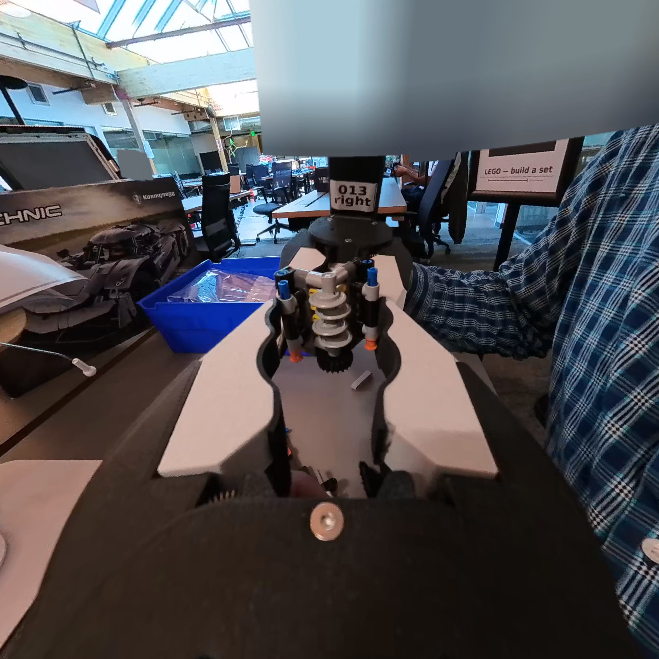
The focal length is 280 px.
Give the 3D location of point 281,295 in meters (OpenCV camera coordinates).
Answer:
(-0.023, -0.016, 0.132)

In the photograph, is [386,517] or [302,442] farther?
[302,442]

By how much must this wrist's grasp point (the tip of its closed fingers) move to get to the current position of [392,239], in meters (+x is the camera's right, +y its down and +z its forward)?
(0.053, -0.060, 0.081)

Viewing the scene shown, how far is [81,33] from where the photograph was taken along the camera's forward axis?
15.630ft

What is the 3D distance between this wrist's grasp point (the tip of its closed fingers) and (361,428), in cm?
21.2

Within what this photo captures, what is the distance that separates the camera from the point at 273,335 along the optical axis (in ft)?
0.342

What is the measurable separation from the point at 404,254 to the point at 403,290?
0.049m

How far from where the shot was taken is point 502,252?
0.676 m

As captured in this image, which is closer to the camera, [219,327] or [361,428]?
[361,428]

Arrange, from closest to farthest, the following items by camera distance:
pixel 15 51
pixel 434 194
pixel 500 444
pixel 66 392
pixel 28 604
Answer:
1. pixel 500 444
2. pixel 28 604
3. pixel 66 392
4. pixel 434 194
5. pixel 15 51

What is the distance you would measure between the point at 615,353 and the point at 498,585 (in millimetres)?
208

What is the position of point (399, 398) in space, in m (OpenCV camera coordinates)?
(0.020, 0.020, 0.078)

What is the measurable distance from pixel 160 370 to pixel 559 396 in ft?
1.665

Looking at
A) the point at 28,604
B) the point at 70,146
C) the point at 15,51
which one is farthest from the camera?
the point at 15,51

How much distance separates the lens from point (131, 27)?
15.515 ft

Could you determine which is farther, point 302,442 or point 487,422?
point 302,442

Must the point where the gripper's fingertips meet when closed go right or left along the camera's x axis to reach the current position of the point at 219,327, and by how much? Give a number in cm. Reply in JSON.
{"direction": "left", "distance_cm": 16.9}

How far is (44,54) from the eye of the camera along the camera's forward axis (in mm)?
4627

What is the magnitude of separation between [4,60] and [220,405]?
8193 mm

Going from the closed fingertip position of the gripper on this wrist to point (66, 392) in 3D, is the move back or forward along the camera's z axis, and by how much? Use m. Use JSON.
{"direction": "forward", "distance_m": 0.262}

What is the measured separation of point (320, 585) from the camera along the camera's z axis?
42mm

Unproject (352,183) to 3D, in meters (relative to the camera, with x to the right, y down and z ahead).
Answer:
(0.019, -0.120, 0.228)

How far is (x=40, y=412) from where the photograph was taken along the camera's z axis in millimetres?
381

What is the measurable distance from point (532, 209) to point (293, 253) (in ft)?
15.212

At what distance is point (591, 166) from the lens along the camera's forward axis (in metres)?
0.264

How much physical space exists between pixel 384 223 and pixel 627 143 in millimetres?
195

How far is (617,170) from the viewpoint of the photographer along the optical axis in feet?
0.720
